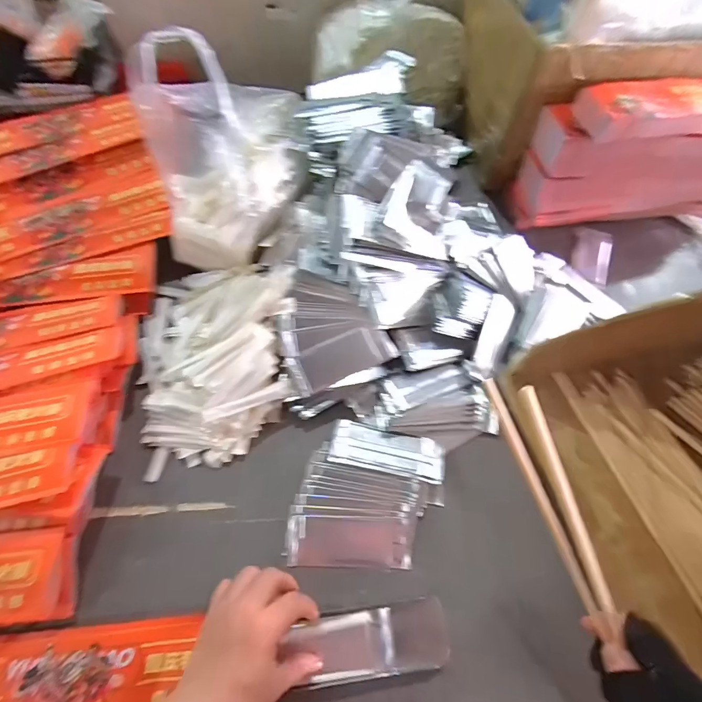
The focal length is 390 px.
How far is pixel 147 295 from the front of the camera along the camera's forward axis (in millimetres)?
523

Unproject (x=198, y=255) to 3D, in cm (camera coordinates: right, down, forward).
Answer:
(-19.4, -12.2, 49.8)

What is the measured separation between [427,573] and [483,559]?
0.061 m

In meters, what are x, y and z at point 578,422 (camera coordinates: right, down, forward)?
(0.261, 0.082, 0.449)

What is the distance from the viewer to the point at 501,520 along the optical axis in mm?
416

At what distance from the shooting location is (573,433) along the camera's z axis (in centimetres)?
44.5

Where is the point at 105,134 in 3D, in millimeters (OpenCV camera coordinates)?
(-342, -302, 547)

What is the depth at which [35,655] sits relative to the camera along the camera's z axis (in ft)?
1.170

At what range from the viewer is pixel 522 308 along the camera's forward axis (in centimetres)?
51.7

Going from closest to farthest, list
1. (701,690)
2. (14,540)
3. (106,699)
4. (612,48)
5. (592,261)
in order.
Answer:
(701,690)
(106,699)
(14,540)
(612,48)
(592,261)

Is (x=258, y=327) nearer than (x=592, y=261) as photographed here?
Yes

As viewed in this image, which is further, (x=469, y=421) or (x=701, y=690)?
(x=469, y=421)

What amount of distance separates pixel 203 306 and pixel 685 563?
587 mm

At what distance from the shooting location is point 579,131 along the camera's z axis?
48.5 cm

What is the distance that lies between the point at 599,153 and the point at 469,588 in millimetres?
553

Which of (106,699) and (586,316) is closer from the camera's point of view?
(106,699)

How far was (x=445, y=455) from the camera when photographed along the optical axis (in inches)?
17.46

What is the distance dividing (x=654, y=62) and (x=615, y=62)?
2.73 inches

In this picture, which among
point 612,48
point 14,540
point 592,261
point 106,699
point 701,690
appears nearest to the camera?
point 701,690

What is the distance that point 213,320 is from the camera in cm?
46.8

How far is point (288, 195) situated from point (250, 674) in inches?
18.34

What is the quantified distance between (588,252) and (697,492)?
1.141ft

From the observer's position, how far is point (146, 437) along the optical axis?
0.446 meters
